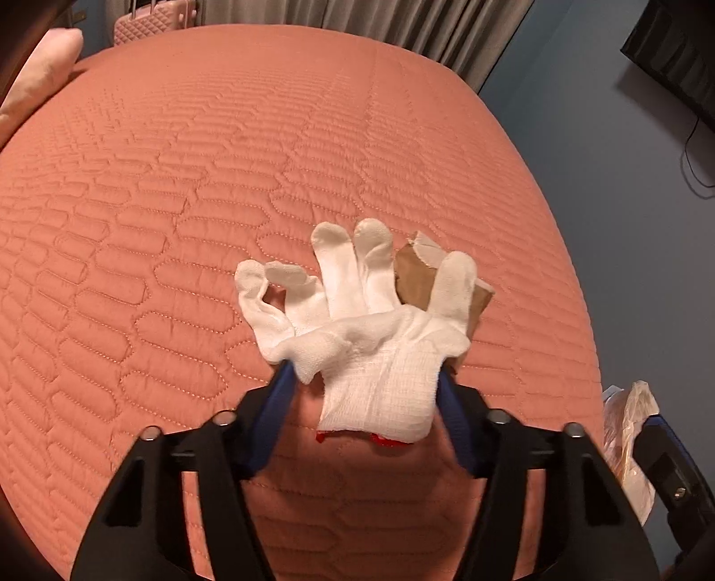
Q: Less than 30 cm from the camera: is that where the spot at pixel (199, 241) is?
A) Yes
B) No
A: A
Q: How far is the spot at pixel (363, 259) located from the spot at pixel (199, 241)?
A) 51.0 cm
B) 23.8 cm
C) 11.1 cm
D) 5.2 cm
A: C
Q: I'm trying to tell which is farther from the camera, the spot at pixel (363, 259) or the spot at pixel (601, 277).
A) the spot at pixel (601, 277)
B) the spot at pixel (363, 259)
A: A
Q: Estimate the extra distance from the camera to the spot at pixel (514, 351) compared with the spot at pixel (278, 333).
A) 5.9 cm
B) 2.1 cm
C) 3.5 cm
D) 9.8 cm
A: A
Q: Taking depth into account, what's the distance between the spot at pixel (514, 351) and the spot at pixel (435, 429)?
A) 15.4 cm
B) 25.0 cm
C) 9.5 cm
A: C
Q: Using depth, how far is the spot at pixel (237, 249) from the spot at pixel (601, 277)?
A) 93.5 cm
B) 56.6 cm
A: A
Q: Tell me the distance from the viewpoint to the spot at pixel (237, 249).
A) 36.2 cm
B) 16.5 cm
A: B
